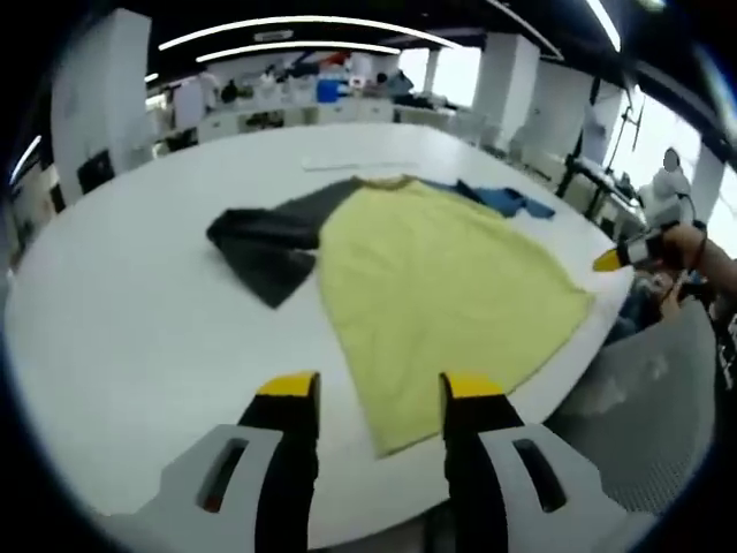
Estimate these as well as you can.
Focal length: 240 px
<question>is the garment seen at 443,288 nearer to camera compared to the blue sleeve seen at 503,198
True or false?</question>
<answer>True</answer>
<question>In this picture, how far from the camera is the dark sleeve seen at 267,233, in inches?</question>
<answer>Around 10.7 in</answer>
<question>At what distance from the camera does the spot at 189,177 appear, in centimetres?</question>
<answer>Around 45.7 cm</answer>
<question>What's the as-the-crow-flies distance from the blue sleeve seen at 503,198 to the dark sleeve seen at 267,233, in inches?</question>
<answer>Around 18.9 in</answer>
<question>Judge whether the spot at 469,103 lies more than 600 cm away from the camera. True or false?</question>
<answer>False</answer>
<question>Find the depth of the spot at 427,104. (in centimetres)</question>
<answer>Around 231.4 cm</answer>
